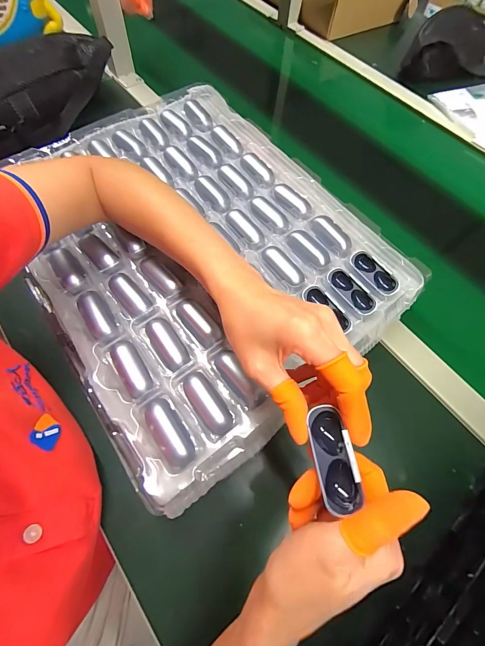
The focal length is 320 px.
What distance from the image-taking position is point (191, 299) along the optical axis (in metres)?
0.330

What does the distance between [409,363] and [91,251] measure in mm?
388

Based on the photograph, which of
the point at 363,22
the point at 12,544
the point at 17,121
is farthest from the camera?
the point at 363,22

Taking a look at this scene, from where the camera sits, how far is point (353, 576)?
170mm

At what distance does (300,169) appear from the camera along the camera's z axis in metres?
0.394

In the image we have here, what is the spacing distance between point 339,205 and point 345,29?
655 millimetres

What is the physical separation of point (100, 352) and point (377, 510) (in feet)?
0.855

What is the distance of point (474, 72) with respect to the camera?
0.655m

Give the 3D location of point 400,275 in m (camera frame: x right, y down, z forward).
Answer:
(0.172, -0.054, 0.343)

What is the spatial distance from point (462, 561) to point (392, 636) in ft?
0.251

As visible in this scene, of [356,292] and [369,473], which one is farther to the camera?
[356,292]

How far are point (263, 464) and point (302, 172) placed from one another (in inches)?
13.63

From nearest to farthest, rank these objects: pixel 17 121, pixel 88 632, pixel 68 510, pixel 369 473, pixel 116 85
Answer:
pixel 369 473, pixel 68 510, pixel 88 632, pixel 17 121, pixel 116 85

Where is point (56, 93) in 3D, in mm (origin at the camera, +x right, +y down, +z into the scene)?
(-294, -366, 484)

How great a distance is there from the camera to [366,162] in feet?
2.053

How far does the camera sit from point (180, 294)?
336mm

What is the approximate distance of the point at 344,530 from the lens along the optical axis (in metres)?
0.174

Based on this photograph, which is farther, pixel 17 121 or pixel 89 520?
pixel 17 121

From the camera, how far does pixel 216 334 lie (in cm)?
31.5

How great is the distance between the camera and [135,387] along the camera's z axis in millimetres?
296

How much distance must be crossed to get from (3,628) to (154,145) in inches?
18.50

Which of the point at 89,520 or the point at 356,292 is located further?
the point at 356,292

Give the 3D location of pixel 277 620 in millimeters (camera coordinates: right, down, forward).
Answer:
(19, 161, 187)
